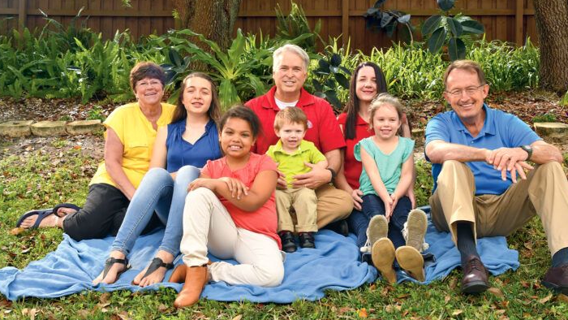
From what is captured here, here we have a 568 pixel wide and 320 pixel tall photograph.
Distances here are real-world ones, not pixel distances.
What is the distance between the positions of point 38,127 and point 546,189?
5.44 m

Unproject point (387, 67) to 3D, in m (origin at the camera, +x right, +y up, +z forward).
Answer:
(1.19, 1.07, 7.31)

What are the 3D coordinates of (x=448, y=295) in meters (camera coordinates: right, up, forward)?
(0.90, -0.74, 3.47)

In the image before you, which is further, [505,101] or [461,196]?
[505,101]

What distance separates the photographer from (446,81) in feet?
13.0

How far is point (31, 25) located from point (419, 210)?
8118mm

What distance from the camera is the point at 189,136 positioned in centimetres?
422

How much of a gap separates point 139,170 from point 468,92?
2222 millimetres

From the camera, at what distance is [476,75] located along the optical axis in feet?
12.7

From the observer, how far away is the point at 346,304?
3437 mm

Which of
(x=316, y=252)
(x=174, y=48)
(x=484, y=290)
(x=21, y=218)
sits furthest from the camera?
(x=174, y=48)

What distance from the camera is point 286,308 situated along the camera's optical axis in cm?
340

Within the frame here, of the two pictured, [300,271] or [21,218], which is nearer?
[300,271]

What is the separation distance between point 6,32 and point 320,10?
4.79 metres

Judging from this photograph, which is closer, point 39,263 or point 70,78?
point 39,263

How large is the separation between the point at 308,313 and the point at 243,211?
0.76 metres

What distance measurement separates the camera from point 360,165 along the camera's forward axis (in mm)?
4578

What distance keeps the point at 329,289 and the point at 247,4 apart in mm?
6796

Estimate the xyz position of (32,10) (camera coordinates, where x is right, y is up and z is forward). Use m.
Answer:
(-3.87, 2.30, 9.79)

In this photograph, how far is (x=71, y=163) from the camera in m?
6.26

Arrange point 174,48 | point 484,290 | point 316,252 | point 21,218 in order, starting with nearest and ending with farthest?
point 484,290 < point 316,252 < point 21,218 < point 174,48

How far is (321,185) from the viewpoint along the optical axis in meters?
4.36

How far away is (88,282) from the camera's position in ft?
11.9
